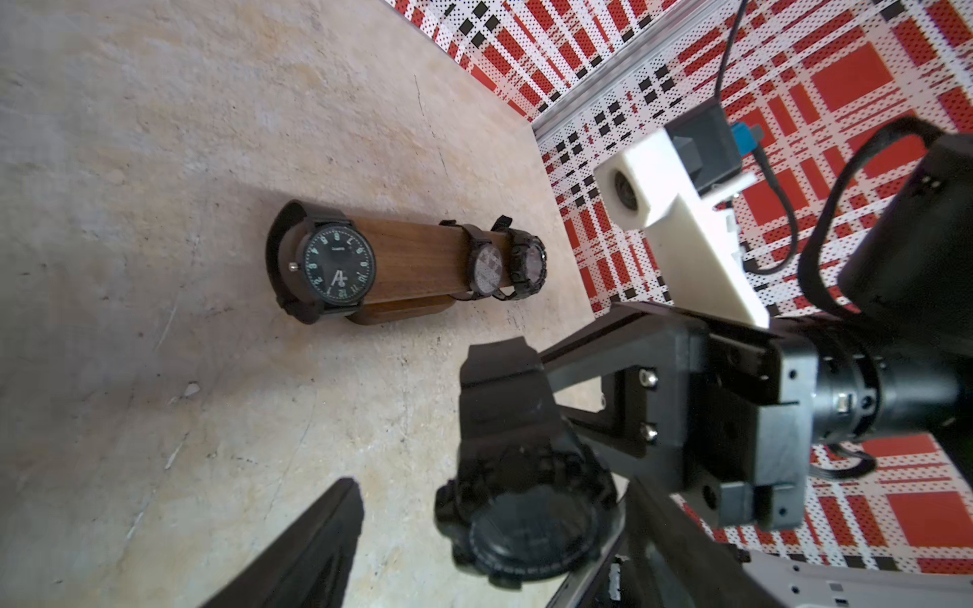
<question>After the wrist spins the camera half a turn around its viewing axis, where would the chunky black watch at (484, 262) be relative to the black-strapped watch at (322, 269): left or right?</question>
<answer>left</answer>
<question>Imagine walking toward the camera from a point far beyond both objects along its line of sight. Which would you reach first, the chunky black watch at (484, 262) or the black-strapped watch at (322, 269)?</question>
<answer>the chunky black watch</answer>
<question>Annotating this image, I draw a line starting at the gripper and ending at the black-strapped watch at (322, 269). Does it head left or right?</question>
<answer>left</answer>
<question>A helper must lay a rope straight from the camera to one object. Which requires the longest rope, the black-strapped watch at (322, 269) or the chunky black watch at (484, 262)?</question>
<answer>the chunky black watch</answer>
